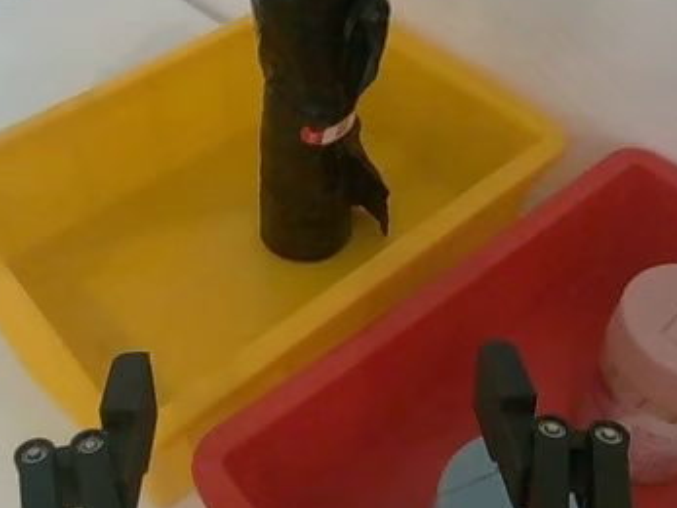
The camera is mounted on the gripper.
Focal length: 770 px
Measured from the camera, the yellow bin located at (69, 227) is 39.0 cm away.
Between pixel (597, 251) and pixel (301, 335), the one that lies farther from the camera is pixel (597, 251).
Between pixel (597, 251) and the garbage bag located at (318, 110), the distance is 14.8 cm.
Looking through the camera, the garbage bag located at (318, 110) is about 30.4 cm away.
